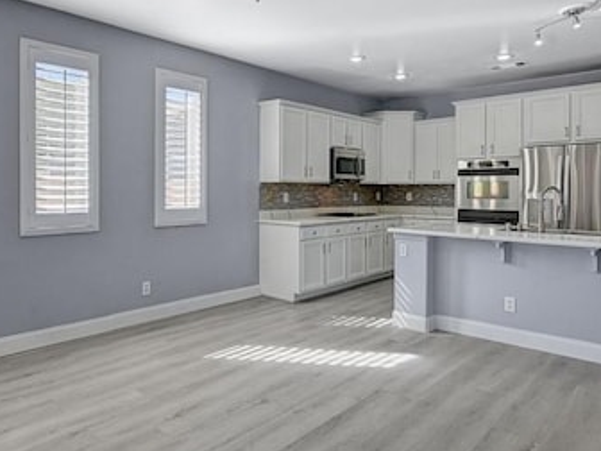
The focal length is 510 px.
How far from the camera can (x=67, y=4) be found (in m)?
3.86

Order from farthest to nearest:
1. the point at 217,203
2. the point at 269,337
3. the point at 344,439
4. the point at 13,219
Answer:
the point at 217,203
the point at 269,337
the point at 13,219
the point at 344,439

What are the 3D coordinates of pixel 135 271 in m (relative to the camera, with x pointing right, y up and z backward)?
(-1.59, -0.43, -4.77)

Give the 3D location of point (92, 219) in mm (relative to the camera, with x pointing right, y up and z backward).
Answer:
(-1854, 59, -4366)

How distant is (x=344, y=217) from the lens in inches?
272

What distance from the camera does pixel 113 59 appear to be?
176 inches

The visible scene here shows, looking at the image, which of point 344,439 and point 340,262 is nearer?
point 344,439

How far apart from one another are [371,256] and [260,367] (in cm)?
346

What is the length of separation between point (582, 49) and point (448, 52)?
4.40ft

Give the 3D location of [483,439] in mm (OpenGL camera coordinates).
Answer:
(942, -1107, -2826)

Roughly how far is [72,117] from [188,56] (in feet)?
5.05

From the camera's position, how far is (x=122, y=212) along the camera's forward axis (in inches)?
182

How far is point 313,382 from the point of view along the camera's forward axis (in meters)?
3.53

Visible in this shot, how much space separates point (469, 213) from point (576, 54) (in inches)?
87.5

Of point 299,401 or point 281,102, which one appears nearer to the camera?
point 299,401

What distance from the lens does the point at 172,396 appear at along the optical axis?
10.5ft

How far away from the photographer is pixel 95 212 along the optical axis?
4.38 m

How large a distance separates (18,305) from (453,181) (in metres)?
5.78

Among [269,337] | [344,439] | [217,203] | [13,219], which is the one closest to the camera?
[344,439]

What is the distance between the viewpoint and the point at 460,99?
767 cm

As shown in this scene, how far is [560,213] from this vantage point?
5939 millimetres

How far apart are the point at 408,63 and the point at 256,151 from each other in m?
2.07
